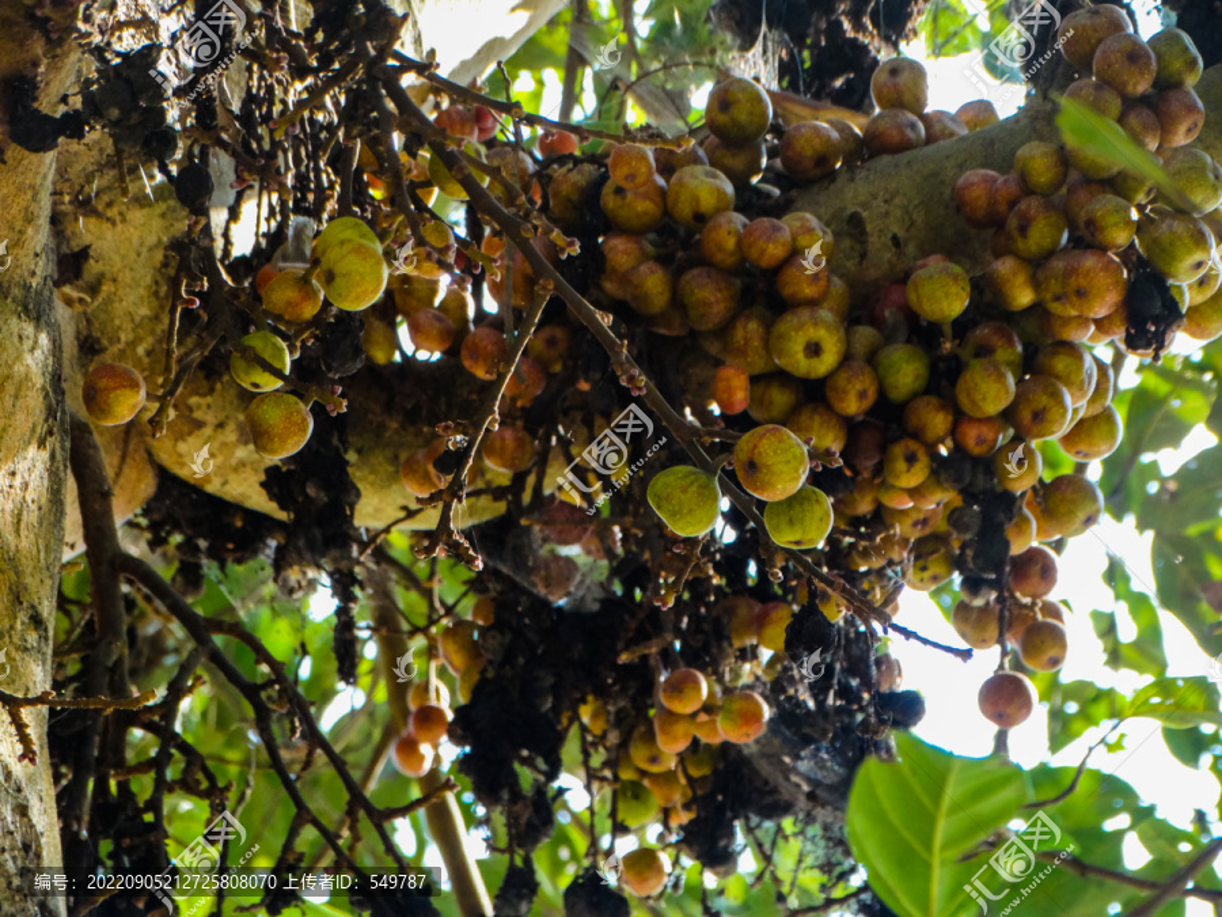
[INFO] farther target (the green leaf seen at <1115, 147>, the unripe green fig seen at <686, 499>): The unripe green fig
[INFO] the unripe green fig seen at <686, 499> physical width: 1.2 inches
